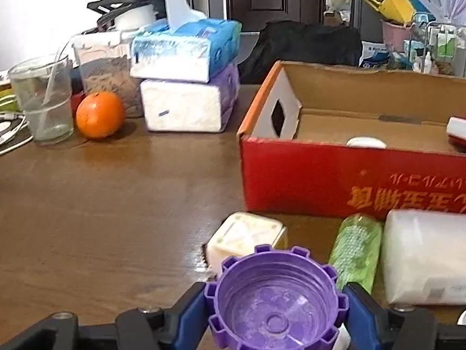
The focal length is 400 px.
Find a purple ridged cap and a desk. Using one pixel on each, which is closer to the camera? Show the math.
Purple ridged cap: pixel (278, 311), depth ≈ 14.9 cm
Desk: pixel (67, 222), depth ≈ 32.5 cm
Depths: 14.9 < 32.5
Closer to the camera: purple ridged cap
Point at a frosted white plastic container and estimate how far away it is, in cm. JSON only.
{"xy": [446, 260], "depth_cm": 23.3}
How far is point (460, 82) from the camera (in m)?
0.46
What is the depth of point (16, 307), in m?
0.24
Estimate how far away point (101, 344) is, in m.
0.09
